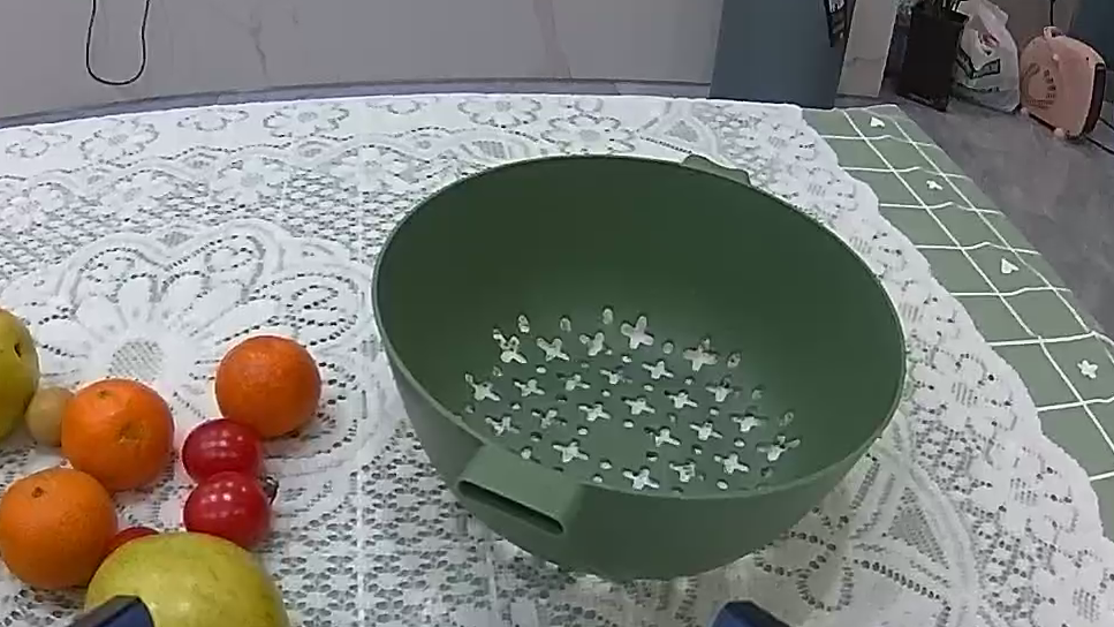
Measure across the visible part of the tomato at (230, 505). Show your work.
Real size ≈ 3.1 cm
Opposite edges: (190, 494), (269, 517)
Size in pixels = sqrt((269 - 190)^2 + (517 - 494)^2) = 82 px
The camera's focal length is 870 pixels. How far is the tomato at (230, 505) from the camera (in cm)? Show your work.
Distance from the camera = focal length * real size / size in pixels = 870 * 3.1 / 82 = 32.9 cm
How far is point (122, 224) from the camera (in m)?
0.494
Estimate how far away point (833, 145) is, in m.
0.570
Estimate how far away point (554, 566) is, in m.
0.313
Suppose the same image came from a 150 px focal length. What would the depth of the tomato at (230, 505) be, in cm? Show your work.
Distance from the camera = focal length * real size / size in pixels = 150 * 3.1 / 82 = 5.7 cm
